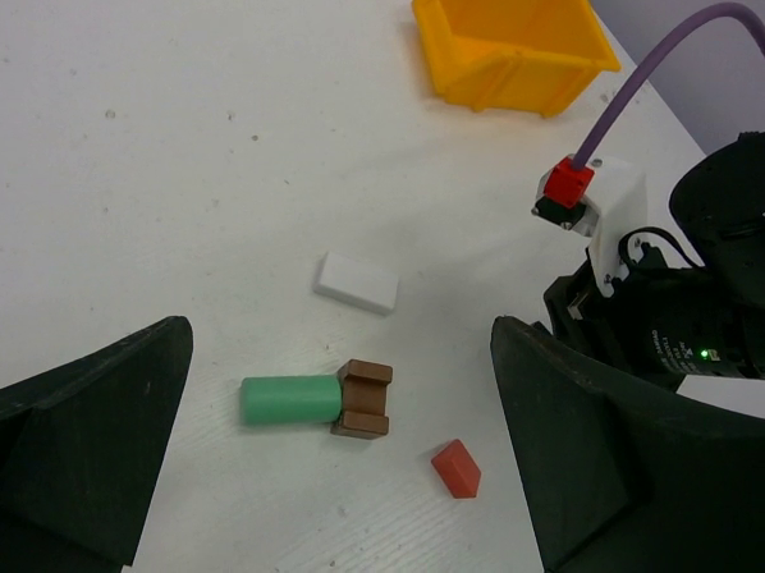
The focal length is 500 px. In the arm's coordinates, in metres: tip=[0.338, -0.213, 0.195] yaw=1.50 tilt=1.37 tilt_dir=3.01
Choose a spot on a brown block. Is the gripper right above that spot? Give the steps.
Brown block: at (365, 380)
Going straight down, the gripper lands at: (257, 455)
Gap right in the picture ≈ 0.062 m
Gap up in the picture ≈ 0.046 m
Picture right, in the arm's axes = (cos(yaw), sin(yaw)) = (cos(1.50), sin(1.50)) = (0.071, 0.997)
Picture up, in the arm's axes = (-sin(yaw), cos(yaw)) = (-0.997, 0.071)
Move = gap right × picture right + gap up × picture up = 0.062 × (0.071, 0.997) + 0.046 × (-0.997, 0.071) = (-0.041, 0.065) m
Target = tip + move = (0.338, -0.213) + (-0.041, 0.065) = (0.297, -0.148) m
Distance to move = √((-0.041)² + 0.065²) = 0.077 m
Lined up (within 0.02 m)? 0.077 ≥ 0.02, so no
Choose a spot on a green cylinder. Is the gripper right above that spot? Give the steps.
Green cylinder: at (271, 399)
Going straight down, the gripper lands at: (257, 455)
Gap right in the picture ≈ 0.002 m
Gap up in the picture ≈ 0.028 m
Picture right, in the arm's axes = (cos(yaw), sin(yaw)) = (cos(1.50), sin(1.50)) = (0.071, 0.997)
Picture up, in the arm's axes = (-sin(yaw), cos(yaw)) = (-0.997, 0.071)
Move = gap right × picture right + gap up × picture up = 0.002 × (0.071, 0.997) + 0.028 × (-0.997, 0.071) = (-0.028, 0.004) m
Target = tip + move = (0.338, -0.213) + (-0.028, 0.004) = (0.310, -0.209) m
Distance to move = √((-0.028)² + 0.004²) = 0.028 m
Lined up (within 0.02 m)? 0.028 ≥ 0.02, so no
